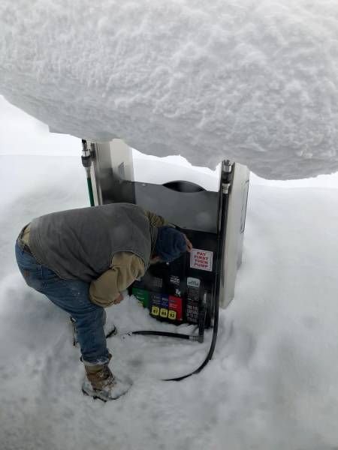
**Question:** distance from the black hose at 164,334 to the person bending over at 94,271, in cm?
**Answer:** Approximately 82.2 cm.

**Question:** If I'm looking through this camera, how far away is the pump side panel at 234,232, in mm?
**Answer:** The camera is 2995 mm from the pump side panel at 234,232.

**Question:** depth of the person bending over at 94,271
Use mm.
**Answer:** It's about 2778 mm away.

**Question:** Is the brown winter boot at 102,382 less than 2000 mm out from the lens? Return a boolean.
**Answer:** false

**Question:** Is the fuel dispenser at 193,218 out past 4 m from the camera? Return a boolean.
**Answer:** false

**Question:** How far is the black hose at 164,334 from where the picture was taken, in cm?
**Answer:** Maybe 333.6 cm.

